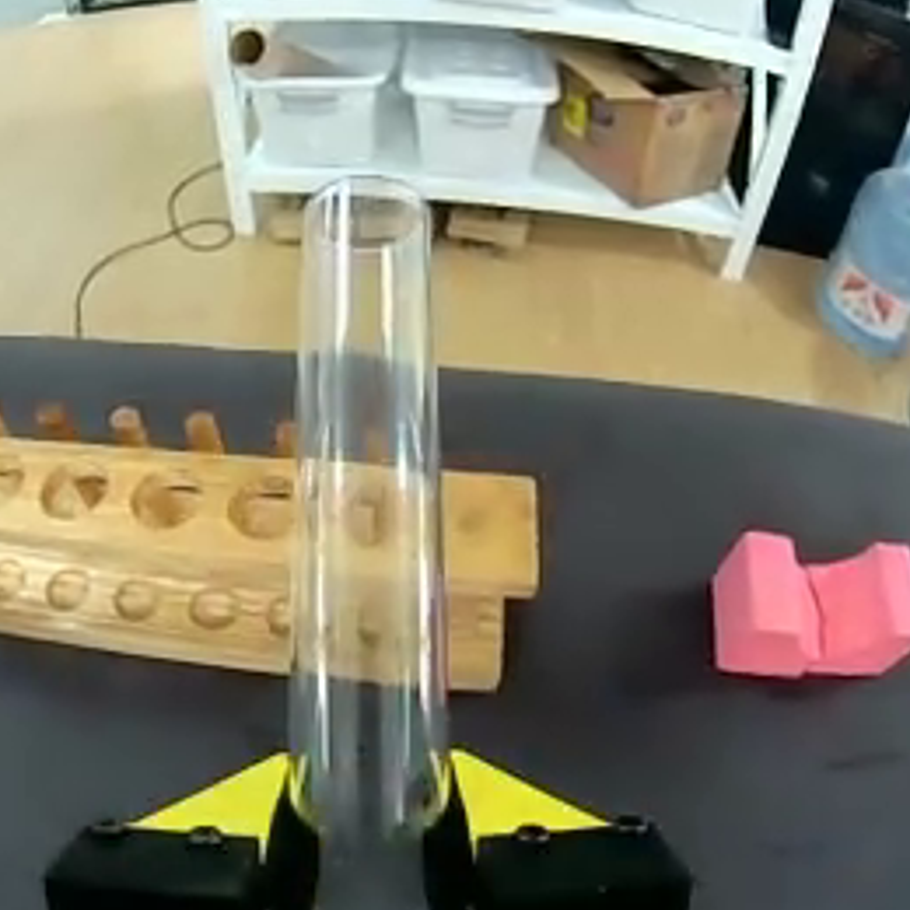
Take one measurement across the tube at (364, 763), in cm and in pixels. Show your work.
True size: about 2.1 cm
Edges: (292, 763), (446, 763)
Apparent size = 446 - 292 = 154 px
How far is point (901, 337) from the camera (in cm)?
136.6
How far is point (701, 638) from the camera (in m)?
0.27
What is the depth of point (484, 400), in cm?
34.1
